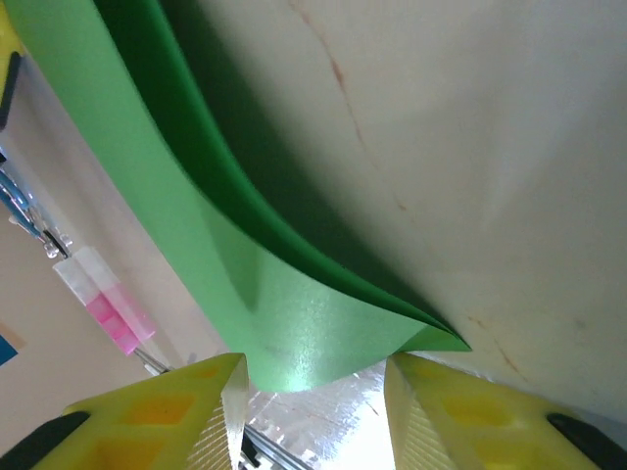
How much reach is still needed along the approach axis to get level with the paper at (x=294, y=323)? 0.012m from the fingertips.
